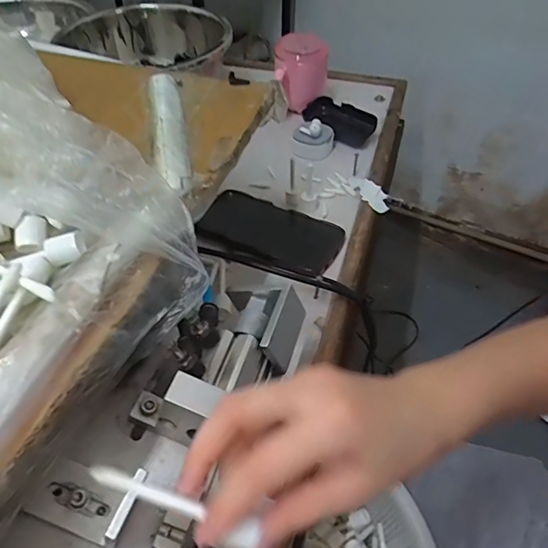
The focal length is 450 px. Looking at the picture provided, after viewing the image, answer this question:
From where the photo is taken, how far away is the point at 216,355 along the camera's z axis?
31.0 cm

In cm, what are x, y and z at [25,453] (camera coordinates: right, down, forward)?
(-11.9, 8.6, 21.7)

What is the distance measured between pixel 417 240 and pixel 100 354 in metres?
1.46

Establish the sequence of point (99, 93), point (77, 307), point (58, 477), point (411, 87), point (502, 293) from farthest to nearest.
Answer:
point (502, 293)
point (411, 87)
point (99, 93)
point (58, 477)
point (77, 307)

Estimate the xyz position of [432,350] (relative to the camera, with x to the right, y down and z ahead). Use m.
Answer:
(0.468, 0.226, 1.338)

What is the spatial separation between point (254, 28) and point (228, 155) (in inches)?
48.45

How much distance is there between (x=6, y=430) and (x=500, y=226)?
1.47m

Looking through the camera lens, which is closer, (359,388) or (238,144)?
(359,388)

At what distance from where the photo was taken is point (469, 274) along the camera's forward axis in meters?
1.50

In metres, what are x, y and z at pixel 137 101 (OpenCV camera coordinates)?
(-0.128, -0.162, 0.426)

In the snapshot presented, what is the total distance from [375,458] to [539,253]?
55.19 inches

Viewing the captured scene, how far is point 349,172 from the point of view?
1.997 ft

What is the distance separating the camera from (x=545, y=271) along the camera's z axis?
1.40 metres

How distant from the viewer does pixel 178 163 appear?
0.34 meters

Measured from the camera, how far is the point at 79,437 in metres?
0.31

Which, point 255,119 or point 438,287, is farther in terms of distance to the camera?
point 438,287

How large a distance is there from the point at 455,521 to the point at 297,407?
35.2 cm

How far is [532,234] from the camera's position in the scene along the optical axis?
4.463 ft

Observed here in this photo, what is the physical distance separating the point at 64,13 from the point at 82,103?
0.52 meters

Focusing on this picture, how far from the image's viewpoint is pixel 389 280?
1479 millimetres

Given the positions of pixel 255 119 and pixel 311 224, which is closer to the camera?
pixel 255 119

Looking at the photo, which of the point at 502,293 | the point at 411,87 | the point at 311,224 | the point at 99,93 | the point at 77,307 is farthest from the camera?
the point at 502,293

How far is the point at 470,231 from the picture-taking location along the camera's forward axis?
149.1 cm
